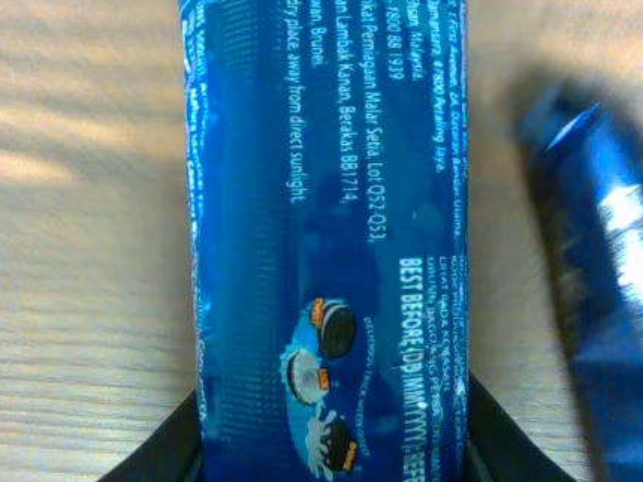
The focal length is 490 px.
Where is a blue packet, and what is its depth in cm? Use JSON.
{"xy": [325, 24], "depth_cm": 6.2}
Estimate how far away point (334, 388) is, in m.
0.06
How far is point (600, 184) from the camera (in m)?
0.09
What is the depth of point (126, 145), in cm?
12.3
